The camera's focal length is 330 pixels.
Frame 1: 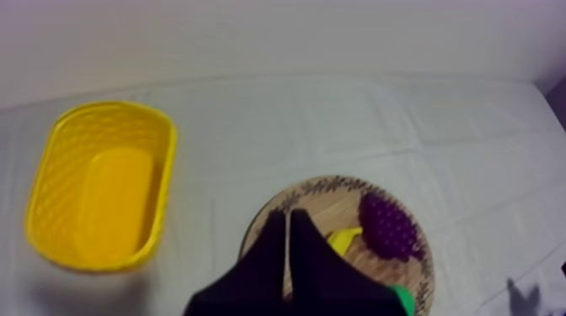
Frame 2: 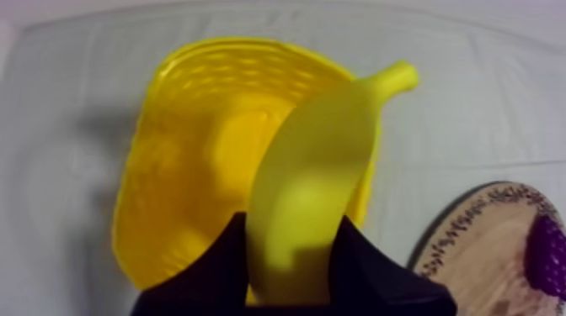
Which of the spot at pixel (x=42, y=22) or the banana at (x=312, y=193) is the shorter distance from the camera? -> the banana at (x=312, y=193)
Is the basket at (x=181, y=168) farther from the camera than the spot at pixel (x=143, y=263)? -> yep
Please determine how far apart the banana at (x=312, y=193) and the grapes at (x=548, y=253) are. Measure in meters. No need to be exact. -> approximately 0.43 meters
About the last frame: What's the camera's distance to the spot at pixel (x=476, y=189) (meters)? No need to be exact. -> approximately 0.37 meters
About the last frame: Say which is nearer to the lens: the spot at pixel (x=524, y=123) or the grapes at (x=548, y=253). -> the grapes at (x=548, y=253)
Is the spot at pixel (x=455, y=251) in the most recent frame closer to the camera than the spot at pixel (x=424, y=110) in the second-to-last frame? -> yep
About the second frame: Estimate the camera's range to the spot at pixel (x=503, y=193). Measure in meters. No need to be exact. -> approximately 0.36 meters
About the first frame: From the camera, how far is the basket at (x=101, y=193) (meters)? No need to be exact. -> approximately 0.46 meters
